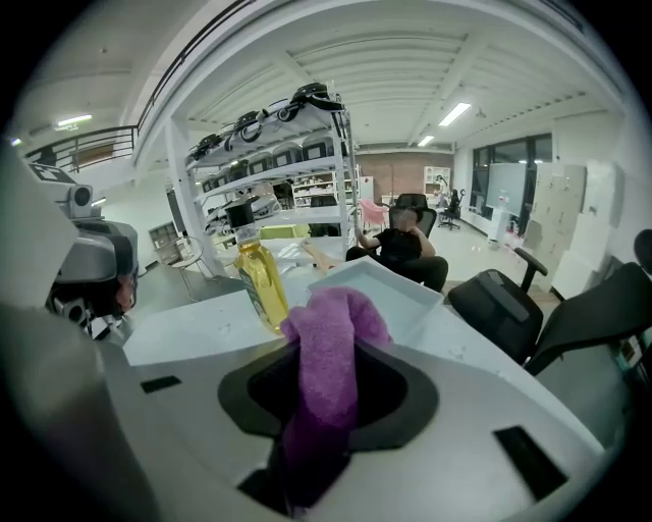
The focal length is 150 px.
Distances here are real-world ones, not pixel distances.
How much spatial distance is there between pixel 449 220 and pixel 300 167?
4.739 m

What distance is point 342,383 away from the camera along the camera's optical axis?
0.071m

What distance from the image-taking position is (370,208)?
145.05 inches

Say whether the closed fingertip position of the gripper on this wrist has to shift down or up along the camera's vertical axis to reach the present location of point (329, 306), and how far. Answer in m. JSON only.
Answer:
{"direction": "up", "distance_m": 0.024}

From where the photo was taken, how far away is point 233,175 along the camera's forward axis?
1.418 meters

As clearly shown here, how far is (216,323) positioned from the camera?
264 millimetres

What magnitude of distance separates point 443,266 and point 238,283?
2.127m

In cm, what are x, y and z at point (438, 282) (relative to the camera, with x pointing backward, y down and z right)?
(-89.1, 14.0, 71.5)

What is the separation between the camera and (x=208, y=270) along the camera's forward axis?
1.938 metres

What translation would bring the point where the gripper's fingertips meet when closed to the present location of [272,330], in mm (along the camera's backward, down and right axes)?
(-131, 63, -90)

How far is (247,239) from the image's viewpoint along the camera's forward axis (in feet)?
0.588

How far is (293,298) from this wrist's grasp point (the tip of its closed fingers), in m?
0.231

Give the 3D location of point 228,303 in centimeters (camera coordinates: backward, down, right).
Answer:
(-32.2, 9.9, -24.1)

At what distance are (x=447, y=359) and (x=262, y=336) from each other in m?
0.284

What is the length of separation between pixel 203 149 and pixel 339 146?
148.5 cm

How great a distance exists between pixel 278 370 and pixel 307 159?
1.444 metres

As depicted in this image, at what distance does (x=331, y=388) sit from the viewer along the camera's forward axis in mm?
69

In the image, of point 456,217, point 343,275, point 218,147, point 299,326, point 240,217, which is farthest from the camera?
point 456,217

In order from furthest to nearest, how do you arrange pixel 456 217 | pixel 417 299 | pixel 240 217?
pixel 456 217
pixel 417 299
pixel 240 217

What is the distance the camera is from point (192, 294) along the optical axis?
1695mm

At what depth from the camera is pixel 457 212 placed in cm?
344.7

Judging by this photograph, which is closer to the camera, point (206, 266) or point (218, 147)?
point (218, 147)

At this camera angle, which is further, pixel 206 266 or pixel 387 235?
pixel 206 266

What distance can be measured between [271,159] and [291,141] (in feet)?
1.386

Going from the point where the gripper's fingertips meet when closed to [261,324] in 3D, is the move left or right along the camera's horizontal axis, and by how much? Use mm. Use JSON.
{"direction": "left", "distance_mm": 121}

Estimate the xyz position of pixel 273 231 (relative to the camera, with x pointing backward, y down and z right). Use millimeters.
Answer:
(-2288, -462, -879)
